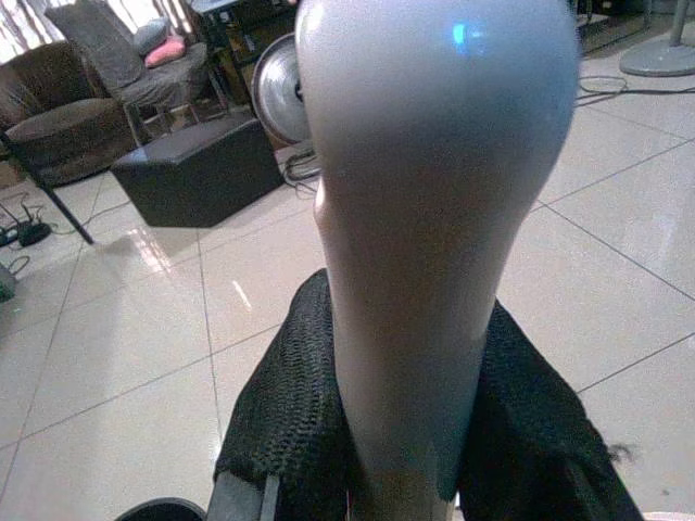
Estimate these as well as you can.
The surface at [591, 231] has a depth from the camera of 45.9 in.
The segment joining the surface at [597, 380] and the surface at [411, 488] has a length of 38.1 in.
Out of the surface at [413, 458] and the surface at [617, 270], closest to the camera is the surface at [413, 458].
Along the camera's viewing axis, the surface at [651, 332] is 36.2 in out.
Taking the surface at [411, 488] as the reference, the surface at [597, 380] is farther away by 32.0 in.
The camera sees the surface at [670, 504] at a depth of 28.1 in.
